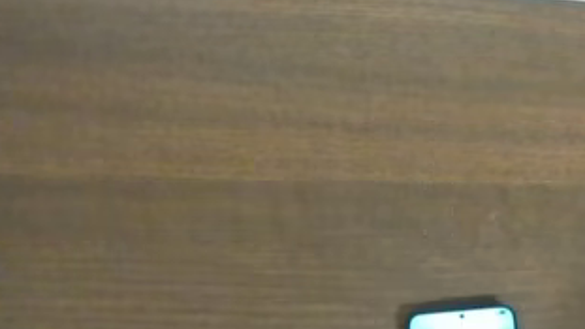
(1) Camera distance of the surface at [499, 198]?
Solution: 42.0 cm
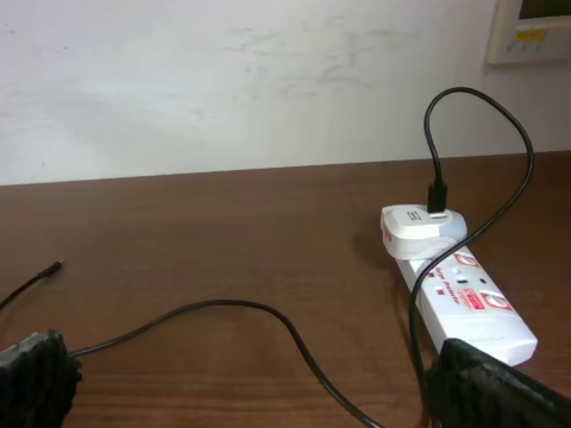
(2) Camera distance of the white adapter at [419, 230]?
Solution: 35.6 cm
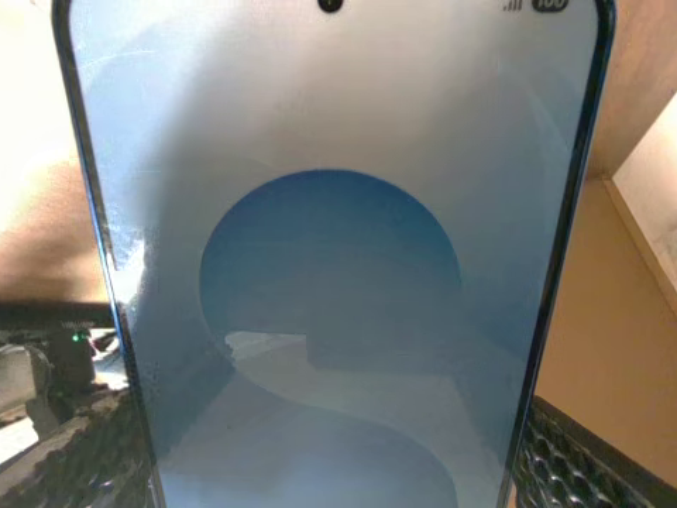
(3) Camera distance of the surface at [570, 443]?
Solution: 7.4 cm
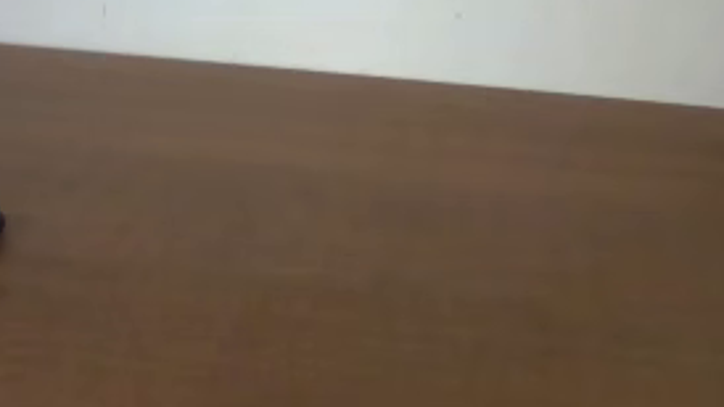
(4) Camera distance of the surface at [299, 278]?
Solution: 43.0 cm
